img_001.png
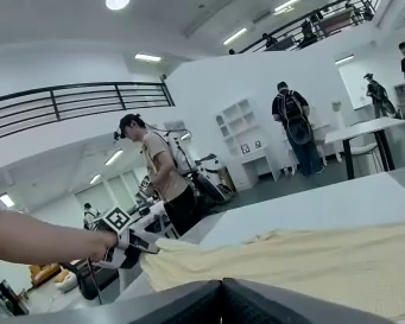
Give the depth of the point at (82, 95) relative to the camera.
3.56 m
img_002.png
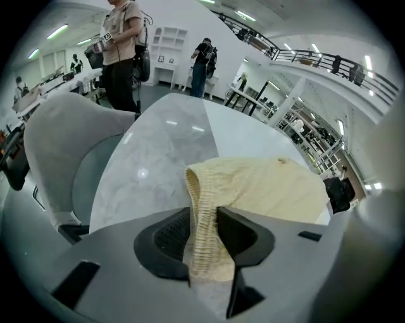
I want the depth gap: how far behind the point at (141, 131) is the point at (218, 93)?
2.88 m
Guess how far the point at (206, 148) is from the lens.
0.21 m
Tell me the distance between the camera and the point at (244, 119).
0.42 m
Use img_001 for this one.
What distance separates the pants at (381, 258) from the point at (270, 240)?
0.28 m
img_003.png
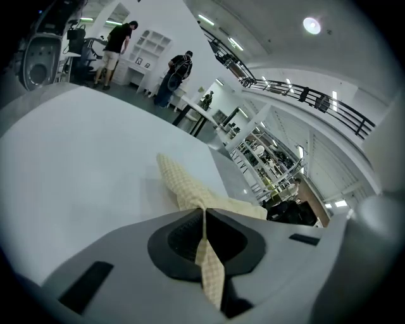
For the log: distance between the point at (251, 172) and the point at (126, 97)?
3.97 m
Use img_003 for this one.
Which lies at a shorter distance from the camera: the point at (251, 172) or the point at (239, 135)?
the point at (251, 172)
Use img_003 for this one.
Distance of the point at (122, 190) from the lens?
0.13 m
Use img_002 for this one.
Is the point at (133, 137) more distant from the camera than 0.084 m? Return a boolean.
true
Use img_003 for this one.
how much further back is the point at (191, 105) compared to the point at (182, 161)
0.92 m
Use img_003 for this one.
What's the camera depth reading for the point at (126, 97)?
1.68 m
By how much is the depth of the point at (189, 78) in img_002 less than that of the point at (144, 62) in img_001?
4.26 m
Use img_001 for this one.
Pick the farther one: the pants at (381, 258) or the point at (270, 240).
the point at (270, 240)
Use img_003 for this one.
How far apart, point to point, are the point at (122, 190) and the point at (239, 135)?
3.72 m
